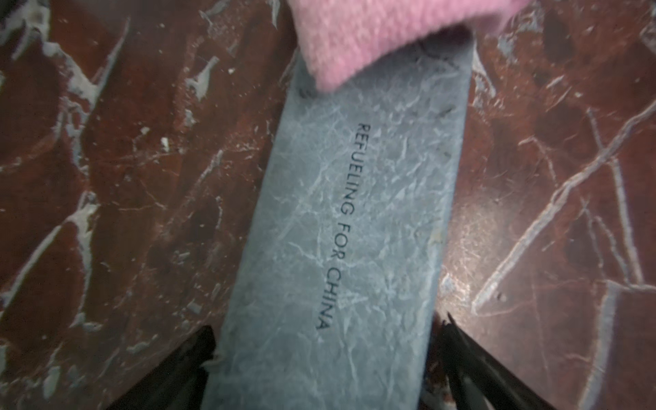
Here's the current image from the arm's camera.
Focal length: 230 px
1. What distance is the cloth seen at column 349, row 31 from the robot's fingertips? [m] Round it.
0.10 metres.
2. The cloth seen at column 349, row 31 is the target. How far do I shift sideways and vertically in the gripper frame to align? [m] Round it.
Right by 0.01 metres and up by 0.10 metres.
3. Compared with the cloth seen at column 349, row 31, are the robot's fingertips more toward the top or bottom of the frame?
Bottom.
